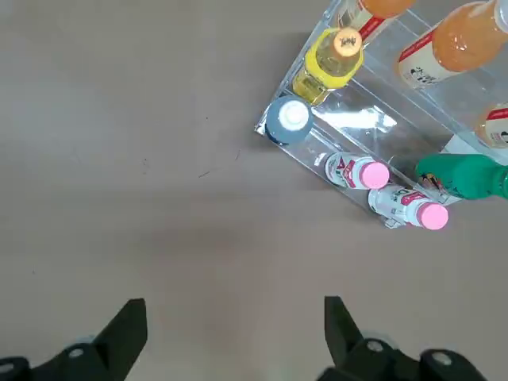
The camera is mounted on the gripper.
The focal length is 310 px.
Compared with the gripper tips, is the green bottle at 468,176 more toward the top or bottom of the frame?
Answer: top
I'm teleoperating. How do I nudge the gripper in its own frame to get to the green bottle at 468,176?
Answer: right 29.6cm, up 4.5cm, forward 26.4cm
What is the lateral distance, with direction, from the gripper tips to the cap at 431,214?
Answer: right 26.5cm
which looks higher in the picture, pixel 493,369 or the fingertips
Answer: the fingertips
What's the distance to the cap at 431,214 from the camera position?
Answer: 44.6cm
